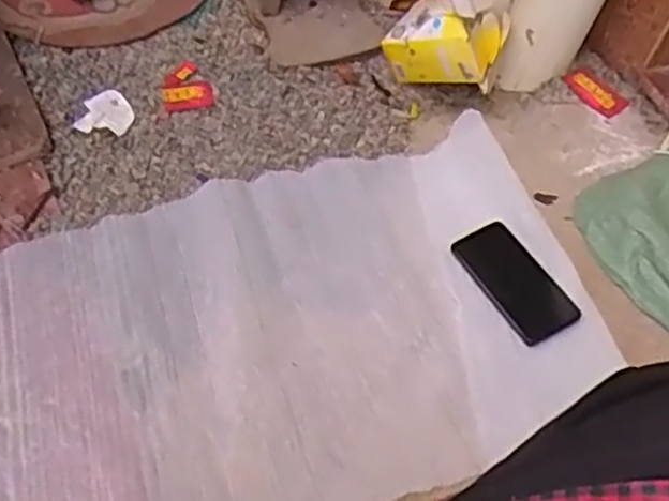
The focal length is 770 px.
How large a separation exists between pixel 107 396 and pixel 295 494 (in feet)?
0.717

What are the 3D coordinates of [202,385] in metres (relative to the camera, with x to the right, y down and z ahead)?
(-0.141, 0.145, 0.821)

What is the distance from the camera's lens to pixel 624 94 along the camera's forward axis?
1.051m

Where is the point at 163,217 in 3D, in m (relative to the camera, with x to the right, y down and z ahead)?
(-0.210, -0.040, 0.945)

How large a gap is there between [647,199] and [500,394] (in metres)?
0.292

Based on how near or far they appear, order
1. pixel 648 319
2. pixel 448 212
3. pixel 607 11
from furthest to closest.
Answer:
pixel 607 11
pixel 448 212
pixel 648 319

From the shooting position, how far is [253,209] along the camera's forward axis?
37.63 inches

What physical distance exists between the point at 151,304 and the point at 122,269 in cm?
5.9

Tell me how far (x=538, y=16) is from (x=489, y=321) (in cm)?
42.2

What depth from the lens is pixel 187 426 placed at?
79.0cm

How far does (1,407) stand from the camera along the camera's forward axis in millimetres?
788

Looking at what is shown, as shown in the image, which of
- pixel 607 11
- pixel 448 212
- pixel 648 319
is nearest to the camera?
pixel 648 319

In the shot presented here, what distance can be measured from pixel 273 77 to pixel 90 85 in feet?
0.820

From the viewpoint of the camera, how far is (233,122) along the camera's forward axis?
1.037 meters

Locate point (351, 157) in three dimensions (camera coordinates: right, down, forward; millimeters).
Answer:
(22, -124, 1033)

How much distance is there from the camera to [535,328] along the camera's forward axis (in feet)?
2.799

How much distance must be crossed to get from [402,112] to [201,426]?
536 millimetres

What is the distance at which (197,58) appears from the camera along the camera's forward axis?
3.615 ft

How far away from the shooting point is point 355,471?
2.491ft

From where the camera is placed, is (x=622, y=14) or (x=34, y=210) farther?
(x=622, y=14)

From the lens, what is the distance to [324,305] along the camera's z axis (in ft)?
2.902

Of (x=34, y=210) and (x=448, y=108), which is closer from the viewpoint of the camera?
(x=34, y=210)

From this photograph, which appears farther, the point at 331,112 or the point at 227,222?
the point at 331,112
